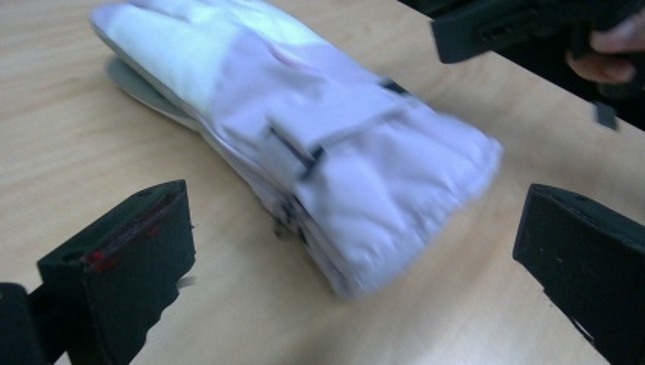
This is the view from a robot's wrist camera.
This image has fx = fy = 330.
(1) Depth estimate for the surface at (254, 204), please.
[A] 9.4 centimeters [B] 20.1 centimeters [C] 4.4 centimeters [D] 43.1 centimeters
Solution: B
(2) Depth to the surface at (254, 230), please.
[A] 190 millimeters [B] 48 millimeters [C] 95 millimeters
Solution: A
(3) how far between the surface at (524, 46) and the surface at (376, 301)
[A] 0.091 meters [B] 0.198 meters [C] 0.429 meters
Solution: C
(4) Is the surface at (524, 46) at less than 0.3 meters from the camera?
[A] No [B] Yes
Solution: A
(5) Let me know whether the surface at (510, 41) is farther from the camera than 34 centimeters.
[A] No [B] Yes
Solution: A
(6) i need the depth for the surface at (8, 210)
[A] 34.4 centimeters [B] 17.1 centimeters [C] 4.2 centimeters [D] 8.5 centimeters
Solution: B
